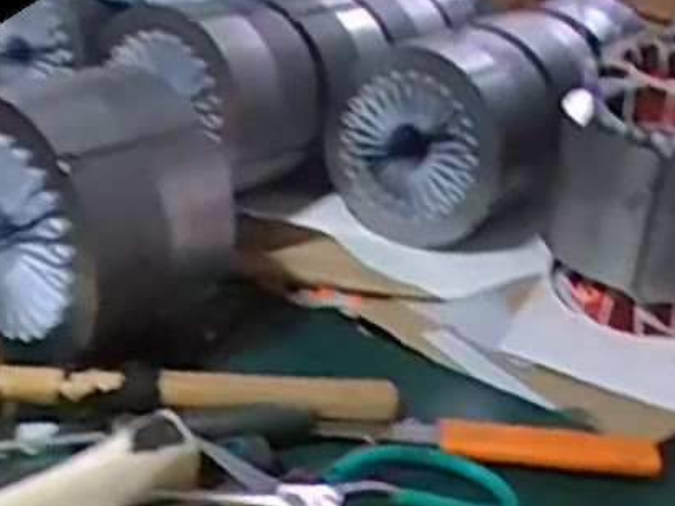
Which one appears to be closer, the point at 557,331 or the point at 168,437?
the point at 168,437

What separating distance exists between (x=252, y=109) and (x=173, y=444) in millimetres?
372

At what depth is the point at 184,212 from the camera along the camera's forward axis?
0.563m

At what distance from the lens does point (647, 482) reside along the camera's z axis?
21.94 inches

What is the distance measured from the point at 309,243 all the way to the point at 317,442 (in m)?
0.217

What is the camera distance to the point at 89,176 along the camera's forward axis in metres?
0.516

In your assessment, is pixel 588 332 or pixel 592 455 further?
pixel 588 332

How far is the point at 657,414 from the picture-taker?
652 millimetres

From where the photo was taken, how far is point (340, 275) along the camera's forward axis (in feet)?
2.424

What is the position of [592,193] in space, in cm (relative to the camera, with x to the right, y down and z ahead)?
(17.7, -4.2, 71.6)

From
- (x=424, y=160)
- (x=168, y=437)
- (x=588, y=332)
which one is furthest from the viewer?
(x=424, y=160)

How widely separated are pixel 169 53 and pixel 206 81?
3.4cm

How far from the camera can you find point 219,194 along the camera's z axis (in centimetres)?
58.0

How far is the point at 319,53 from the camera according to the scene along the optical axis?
2.710 ft

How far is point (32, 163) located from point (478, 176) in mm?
362

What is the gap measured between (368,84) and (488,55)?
0.096 metres

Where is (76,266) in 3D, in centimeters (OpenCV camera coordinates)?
(-13.4, 0.7, 53.3)

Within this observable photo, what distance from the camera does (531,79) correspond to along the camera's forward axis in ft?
2.604

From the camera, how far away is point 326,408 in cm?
56.8

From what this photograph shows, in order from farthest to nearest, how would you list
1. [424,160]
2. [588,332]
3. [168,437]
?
[424,160] → [588,332] → [168,437]

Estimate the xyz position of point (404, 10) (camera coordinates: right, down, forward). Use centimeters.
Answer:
(6.2, -22.2, 94.7)

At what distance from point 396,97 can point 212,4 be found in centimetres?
16.1
